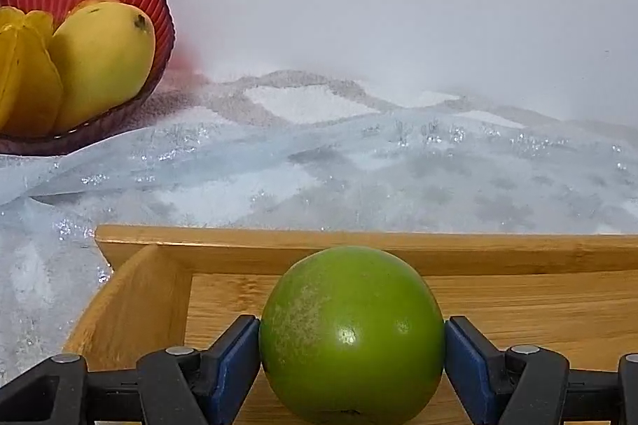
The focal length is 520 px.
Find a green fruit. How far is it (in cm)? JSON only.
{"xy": [353, 335], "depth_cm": 12.4}
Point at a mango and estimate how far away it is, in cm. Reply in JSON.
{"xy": [102, 60], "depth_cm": 30.5}
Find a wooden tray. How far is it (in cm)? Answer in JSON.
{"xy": [498, 245], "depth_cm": 24.0}
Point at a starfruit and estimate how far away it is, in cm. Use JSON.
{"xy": [8, 80], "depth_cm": 26.4}
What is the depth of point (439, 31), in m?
0.52
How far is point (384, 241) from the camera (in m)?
0.23
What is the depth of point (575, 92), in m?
0.57
